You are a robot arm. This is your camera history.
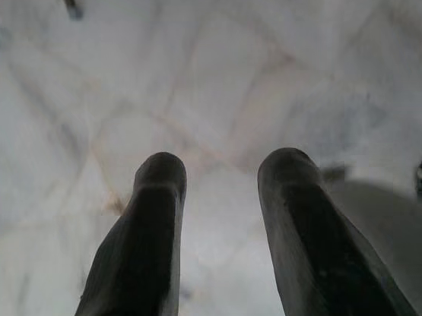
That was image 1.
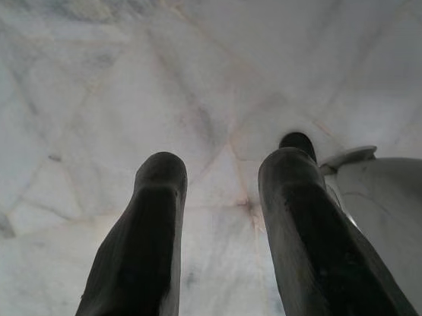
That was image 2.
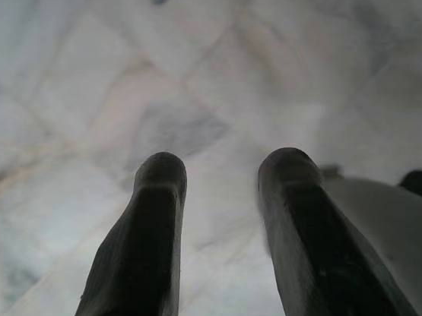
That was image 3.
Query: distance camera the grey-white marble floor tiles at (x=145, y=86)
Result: 608 mm
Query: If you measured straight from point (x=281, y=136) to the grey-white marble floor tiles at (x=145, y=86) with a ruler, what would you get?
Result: 281 mm
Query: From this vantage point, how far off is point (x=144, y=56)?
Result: 605 mm
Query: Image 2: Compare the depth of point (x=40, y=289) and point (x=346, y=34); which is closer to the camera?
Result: Point (x=346, y=34)
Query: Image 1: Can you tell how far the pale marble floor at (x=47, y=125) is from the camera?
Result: 670 mm
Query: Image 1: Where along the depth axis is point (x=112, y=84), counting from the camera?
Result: 639 mm
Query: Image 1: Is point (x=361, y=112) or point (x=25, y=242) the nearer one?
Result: Point (x=361, y=112)
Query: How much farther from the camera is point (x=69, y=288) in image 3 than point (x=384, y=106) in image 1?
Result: 86 mm
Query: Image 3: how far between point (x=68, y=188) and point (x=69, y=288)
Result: 215 mm
